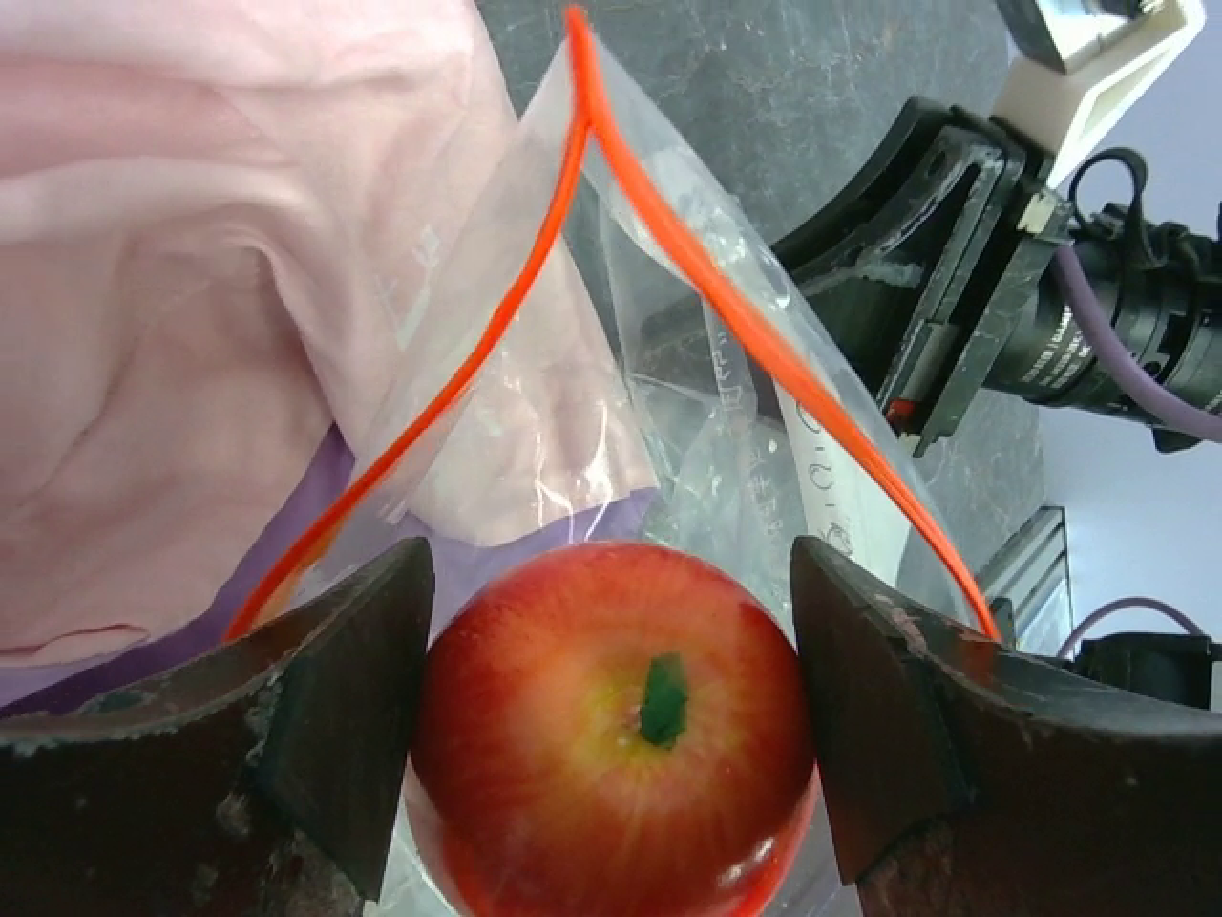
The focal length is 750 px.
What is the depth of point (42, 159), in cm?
10.9
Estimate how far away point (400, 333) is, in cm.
19.0
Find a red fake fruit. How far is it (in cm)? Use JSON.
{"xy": [613, 753], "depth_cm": 9.8}
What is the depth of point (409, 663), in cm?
12.5
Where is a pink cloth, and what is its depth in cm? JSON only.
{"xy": [231, 172], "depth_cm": 12.6}
